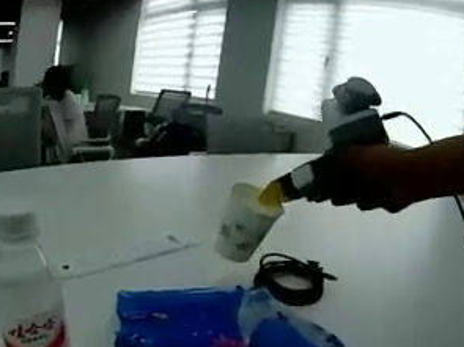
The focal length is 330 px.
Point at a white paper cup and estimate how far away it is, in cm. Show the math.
Location: (246, 222)
Endpoints: (225, 211), (262, 238)
Apparent size = √((262 − 225)² + (238 − 211)²) = 46 px
Actual size ≈ 5.6 cm
Distance = focal length × actual size / apparent size = 330 × 5.6 / 46 = 40.2 cm
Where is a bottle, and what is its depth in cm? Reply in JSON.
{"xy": [22, 284], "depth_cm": 18.6}
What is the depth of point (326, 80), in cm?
235.8
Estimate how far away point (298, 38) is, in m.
2.462
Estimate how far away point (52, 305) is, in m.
0.202
